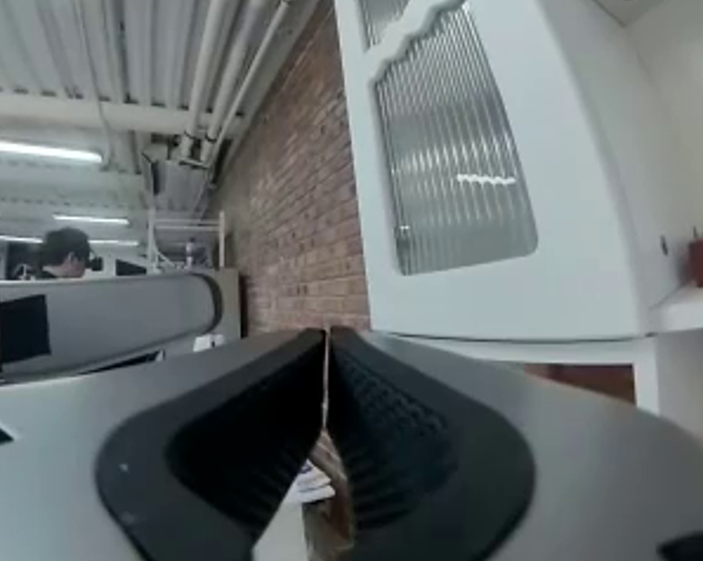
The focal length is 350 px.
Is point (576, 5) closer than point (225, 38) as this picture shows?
Yes

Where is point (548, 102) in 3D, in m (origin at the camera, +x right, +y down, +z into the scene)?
(0.137, -0.112, 0.204)

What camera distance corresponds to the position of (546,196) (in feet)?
0.733

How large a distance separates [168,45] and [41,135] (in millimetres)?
1780

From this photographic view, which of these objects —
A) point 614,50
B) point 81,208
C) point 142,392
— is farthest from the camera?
point 81,208

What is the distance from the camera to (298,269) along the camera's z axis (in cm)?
154.1

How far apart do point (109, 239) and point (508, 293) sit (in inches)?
155.35

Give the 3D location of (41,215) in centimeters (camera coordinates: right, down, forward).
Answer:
(-317.6, -43.5, 294.8)

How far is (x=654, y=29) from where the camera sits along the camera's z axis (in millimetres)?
282

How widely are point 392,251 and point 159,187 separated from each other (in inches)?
134.79

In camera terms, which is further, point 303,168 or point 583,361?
point 303,168

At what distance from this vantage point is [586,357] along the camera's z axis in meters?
0.227

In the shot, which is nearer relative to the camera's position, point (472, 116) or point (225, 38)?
point (472, 116)

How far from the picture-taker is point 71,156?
8.098 feet

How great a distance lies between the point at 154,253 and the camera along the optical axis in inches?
105.19

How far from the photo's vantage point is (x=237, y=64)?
1.563m

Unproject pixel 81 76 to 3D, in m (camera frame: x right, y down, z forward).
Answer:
(-2.042, -1.366, 1.937)

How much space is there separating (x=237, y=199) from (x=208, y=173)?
72.0 cm

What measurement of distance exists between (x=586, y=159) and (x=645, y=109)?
0.536 feet

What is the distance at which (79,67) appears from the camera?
71.81 inches

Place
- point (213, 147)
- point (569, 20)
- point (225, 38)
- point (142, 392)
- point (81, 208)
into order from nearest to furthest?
point (142, 392) < point (569, 20) < point (225, 38) < point (213, 147) < point (81, 208)

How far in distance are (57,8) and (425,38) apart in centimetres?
236.6

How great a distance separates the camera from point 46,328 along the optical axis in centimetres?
9.8
